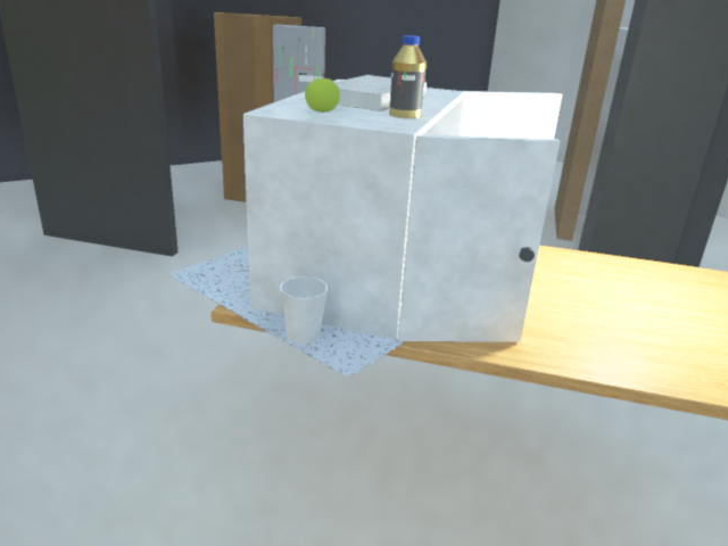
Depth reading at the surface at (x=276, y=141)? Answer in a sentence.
From the look of it, the surface at (x=276, y=141) is 1.08 meters from the camera.

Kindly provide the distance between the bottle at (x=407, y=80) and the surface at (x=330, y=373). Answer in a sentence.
The surface at (x=330, y=373) lies at a distance from the bottle at (x=407, y=80) of about 1.38 meters.

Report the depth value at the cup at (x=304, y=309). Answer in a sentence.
The cup at (x=304, y=309) is at a depth of 1.10 meters.

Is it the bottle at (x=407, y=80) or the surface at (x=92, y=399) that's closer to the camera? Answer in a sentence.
For the bottle at (x=407, y=80) versus the surface at (x=92, y=399), closer to the camera is the bottle at (x=407, y=80).

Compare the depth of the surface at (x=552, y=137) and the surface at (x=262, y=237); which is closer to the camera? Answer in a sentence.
Of the surface at (x=552, y=137) and the surface at (x=262, y=237), nearest the camera position is the surface at (x=262, y=237).

